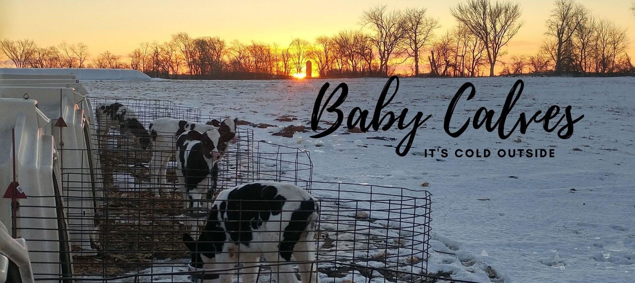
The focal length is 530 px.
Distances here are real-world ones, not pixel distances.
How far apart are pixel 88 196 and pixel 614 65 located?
70.9m

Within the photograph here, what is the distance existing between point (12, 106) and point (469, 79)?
47667 millimetres

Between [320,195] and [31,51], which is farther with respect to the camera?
[31,51]

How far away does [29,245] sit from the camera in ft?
15.1

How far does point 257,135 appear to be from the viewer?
18922 millimetres

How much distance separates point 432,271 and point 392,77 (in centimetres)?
852

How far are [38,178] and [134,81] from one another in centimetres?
4421

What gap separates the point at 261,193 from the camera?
19.0 ft

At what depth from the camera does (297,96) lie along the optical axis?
35.4 metres

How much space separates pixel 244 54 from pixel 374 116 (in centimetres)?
6322

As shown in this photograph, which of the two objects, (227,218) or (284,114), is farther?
(284,114)

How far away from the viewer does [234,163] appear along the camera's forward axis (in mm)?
12797

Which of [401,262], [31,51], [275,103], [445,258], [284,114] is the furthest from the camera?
[31,51]

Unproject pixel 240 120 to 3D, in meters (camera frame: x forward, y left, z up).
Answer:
(22.62, 3.32, 0.91)

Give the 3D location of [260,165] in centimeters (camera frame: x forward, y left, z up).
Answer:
(1302, 141, -58)

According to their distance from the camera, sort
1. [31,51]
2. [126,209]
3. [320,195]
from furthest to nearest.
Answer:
[31,51], [320,195], [126,209]

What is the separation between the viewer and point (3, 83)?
8359 mm

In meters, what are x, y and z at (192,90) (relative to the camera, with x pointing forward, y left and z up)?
(38.50, 9.12, 3.74)

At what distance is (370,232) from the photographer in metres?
8.54

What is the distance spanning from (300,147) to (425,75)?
149ft

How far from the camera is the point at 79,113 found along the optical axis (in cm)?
827

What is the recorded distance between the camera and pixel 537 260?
300 inches

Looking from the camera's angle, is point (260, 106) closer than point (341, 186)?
No
